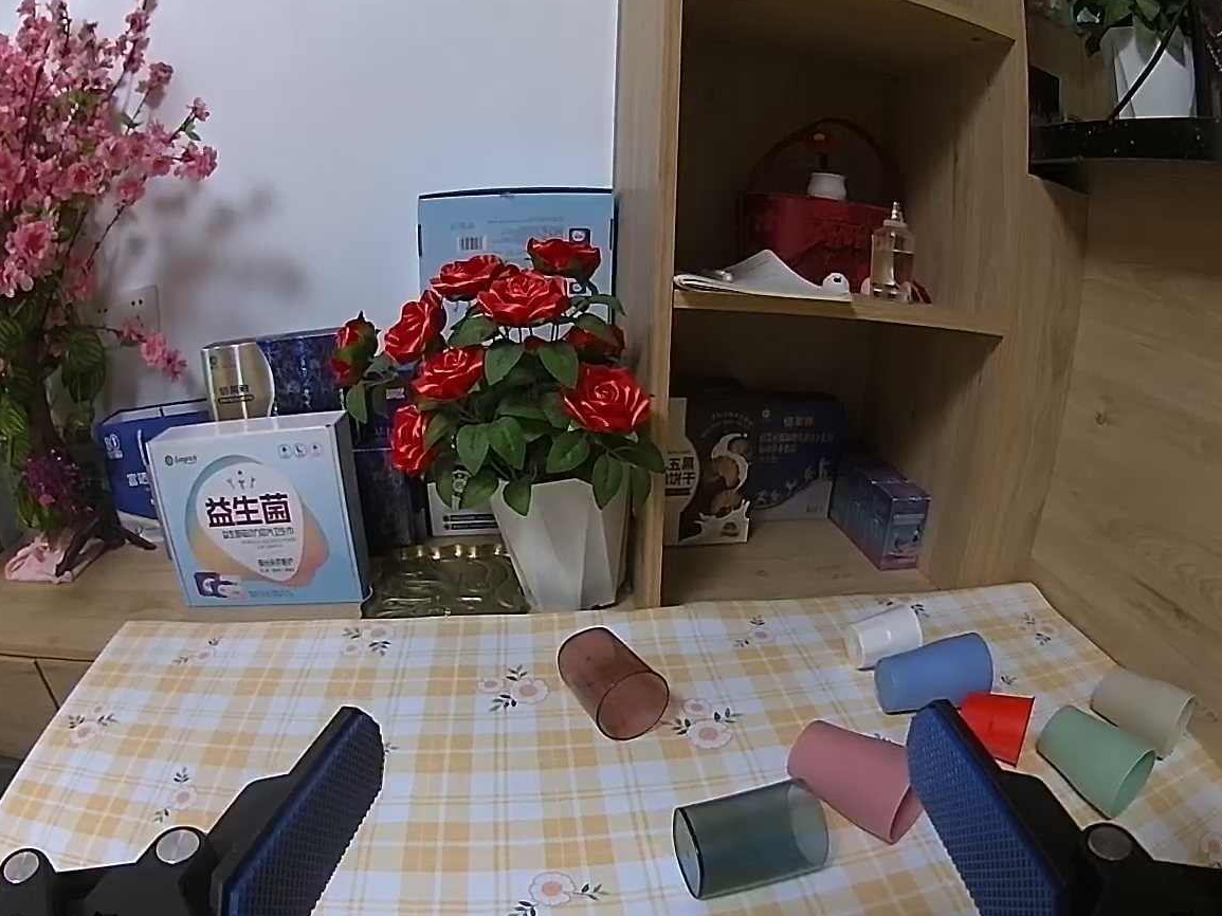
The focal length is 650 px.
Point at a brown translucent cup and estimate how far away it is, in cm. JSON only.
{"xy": [619, 689], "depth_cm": 52.4}
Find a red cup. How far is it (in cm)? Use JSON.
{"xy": [995, 717], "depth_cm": 49.4}
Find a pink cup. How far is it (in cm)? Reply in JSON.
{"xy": [859, 775], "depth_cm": 43.2}
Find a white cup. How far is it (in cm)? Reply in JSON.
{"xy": [895, 631], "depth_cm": 61.8}
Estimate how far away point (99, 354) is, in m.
0.78
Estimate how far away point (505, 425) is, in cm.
56.0
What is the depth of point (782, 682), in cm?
62.5
